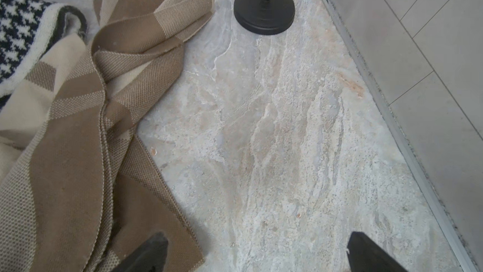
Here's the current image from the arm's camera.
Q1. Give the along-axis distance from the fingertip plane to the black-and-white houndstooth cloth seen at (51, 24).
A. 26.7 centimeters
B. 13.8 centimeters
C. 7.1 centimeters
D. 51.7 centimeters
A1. A. 26.7 centimeters

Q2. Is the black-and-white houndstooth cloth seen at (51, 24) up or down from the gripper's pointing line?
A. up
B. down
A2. A. up

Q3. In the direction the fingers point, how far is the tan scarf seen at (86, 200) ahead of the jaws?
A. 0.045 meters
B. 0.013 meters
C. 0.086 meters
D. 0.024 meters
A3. C. 0.086 meters

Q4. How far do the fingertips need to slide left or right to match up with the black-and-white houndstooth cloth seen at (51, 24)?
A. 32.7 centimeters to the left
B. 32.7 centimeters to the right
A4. A. 32.7 centimeters to the left

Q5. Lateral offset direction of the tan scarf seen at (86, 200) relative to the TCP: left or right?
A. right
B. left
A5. B. left

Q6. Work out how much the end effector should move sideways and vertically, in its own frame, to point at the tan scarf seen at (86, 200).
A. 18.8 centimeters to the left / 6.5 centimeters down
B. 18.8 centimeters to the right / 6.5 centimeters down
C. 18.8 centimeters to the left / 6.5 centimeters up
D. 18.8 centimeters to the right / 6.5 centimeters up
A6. A. 18.8 centimeters to the left / 6.5 centimeters down

